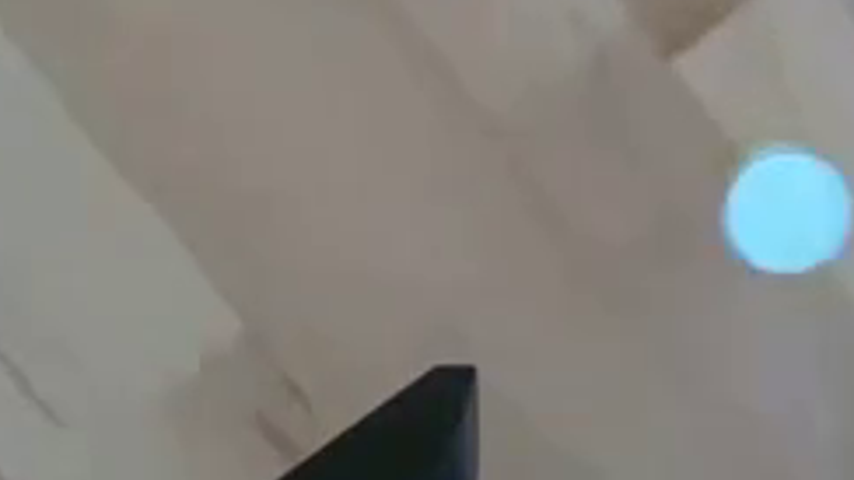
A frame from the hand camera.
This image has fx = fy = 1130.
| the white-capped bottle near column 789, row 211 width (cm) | 3 |
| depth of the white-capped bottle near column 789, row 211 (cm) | 30 |
